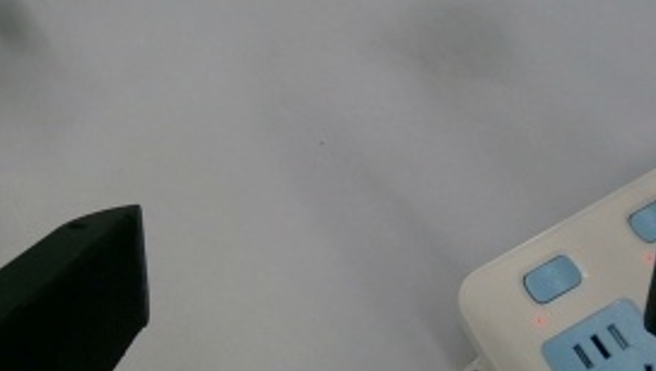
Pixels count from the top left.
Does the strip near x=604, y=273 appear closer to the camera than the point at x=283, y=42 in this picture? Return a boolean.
true
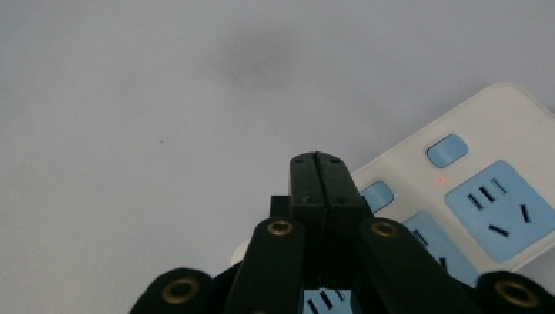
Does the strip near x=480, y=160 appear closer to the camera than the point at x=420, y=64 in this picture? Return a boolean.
true
